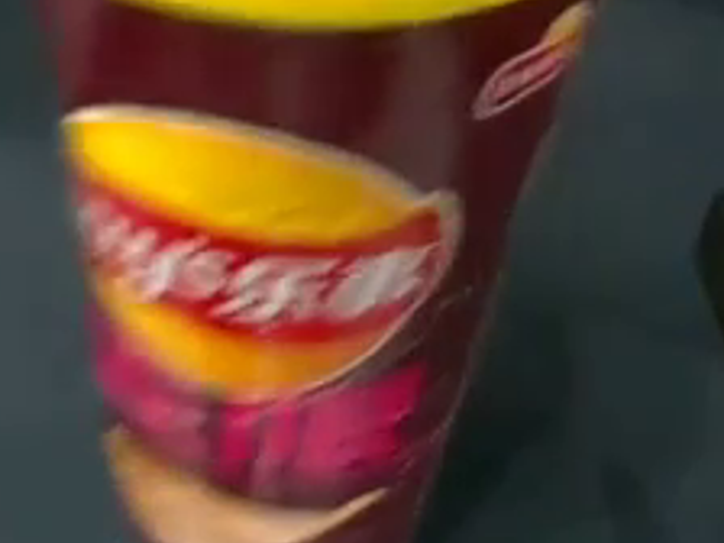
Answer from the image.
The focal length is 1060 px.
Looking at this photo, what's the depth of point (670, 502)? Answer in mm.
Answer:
286 millimetres
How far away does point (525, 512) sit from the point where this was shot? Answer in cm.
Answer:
27.9 centimetres
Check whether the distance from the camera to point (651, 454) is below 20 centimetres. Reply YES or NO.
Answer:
NO
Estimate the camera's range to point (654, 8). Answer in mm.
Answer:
417 millimetres
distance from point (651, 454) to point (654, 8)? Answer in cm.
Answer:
19.4 centimetres
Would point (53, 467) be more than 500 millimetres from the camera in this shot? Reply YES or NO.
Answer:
NO
